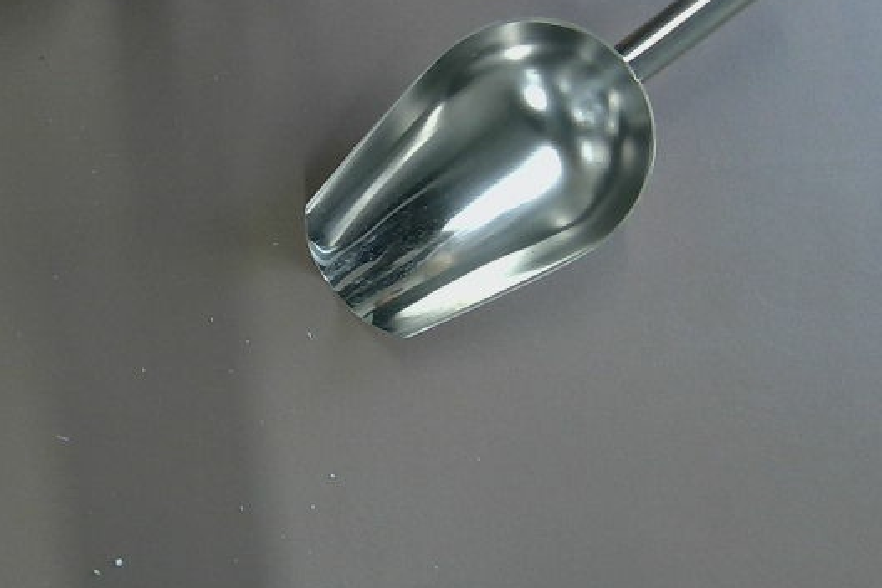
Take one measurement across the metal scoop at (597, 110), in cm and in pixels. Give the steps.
Physical size: about 7.7 cm
Endpoints: (509, 22), (651, 164)
Apparent size = sqrt((651 - 509)^2 + (164 - 22)^2) = 201 px
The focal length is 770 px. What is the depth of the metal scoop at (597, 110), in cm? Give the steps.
Depth = focal length * physical size / apparent size = 770 * 7.7 / 201 = 29.5 cm
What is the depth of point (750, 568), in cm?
34.1
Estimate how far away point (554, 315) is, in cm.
34.1
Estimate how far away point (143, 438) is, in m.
0.343
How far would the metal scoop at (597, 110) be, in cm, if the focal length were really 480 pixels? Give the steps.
Depth = focal length * physical size / apparent size = 480 * 7.7 / 201 = 18.4 cm
